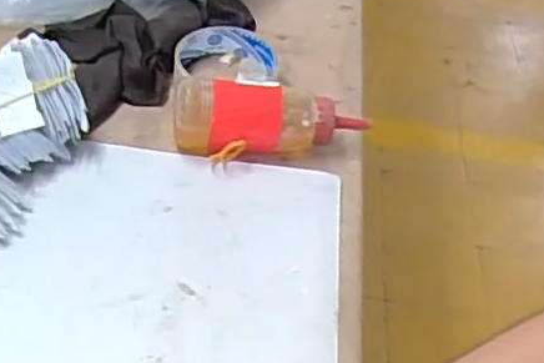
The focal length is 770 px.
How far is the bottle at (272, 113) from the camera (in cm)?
55.6
